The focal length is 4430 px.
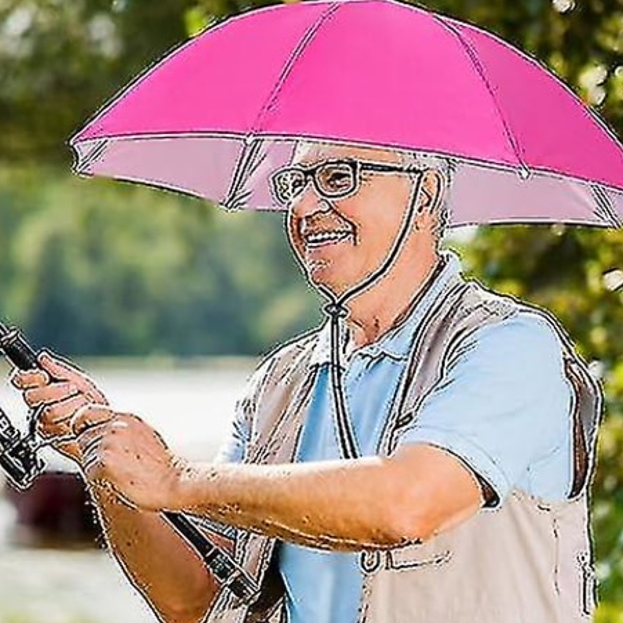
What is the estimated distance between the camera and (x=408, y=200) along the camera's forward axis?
16.7 feet

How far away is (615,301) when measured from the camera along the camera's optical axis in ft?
33.2

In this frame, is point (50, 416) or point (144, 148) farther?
point (144, 148)

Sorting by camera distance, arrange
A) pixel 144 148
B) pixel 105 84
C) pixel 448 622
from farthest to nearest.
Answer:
pixel 105 84 > pixel 144 148 > pixel 448 622

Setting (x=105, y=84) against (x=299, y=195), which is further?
(x=105, y=84)

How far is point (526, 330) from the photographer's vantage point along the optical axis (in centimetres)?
484

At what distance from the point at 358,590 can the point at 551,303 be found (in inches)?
221

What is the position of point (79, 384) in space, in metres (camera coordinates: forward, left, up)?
(5.05, 0.26, -0.08)

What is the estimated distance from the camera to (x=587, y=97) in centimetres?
983

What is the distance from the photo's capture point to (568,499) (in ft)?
16.2

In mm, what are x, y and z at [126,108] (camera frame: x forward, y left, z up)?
(5407, 226, 248)

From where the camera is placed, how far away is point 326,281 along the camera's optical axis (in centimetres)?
504

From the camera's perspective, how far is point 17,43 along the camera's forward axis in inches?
893

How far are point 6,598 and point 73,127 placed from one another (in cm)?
295

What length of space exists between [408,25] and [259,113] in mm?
222

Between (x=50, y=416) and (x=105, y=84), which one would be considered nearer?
(x=50, y=416)

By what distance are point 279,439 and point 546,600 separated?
1.81 ft

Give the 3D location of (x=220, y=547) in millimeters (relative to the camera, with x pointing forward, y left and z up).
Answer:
(5444, 112, -291)

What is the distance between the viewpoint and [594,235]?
10.1 m

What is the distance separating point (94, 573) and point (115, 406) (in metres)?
24.5

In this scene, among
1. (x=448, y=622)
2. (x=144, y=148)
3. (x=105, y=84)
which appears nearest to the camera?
(x=448, y=622)

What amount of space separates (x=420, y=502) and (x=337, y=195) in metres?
0.62

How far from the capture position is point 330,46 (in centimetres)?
526
